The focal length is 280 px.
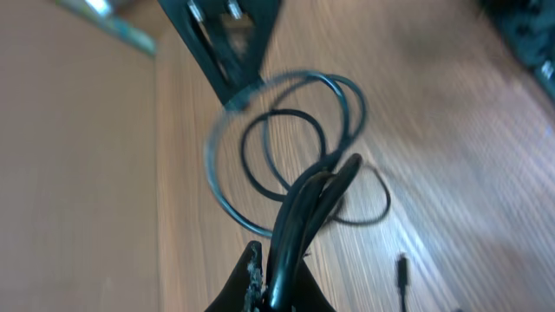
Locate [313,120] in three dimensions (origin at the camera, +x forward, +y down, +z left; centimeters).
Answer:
(48.7, -6.1, -6.0)

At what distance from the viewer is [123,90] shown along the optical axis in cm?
77.7

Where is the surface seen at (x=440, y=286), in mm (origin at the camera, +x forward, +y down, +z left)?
(325, 151, -189)

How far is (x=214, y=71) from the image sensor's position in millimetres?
174

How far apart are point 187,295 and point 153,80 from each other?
639 millimetres

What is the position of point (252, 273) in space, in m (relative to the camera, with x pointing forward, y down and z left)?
(0.071, 0.030, 0.006)

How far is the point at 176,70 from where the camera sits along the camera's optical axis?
0.811 m

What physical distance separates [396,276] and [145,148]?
670 millimetres

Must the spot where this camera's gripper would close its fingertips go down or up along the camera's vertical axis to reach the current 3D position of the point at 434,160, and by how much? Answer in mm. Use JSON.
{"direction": "up", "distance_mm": 28}

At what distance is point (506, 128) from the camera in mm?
323

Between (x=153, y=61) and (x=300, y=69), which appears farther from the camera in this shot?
(x=153, y=61)

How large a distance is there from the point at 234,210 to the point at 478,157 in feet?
1.317

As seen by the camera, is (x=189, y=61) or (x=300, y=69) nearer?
(x=300, y=69)

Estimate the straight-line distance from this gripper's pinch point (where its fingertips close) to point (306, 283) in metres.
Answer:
0.030

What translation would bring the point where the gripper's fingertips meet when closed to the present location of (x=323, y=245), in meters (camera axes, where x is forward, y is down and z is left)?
(0.327, 0.100, -0.069)

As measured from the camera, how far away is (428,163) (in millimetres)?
364

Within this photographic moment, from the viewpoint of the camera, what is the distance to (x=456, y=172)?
13.49 inches

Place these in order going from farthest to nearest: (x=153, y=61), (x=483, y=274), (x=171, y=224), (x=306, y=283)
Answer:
(x=153, y=61) > (x=171, y=224) > (x=483, y=274) > (x=306, y=283)

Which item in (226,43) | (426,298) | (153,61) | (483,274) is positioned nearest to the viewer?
(226,43)

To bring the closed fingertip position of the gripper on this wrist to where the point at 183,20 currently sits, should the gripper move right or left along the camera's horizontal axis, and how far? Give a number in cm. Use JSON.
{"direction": "left", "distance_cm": 5.1}

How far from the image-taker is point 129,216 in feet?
2.137

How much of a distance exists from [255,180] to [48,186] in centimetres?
41.0

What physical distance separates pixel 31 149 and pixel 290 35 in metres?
0.562

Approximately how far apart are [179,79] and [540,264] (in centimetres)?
81.6

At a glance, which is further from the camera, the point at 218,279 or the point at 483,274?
the point at 218,279

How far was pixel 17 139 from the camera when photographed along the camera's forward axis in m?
0.541

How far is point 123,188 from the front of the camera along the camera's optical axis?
2.186 feet
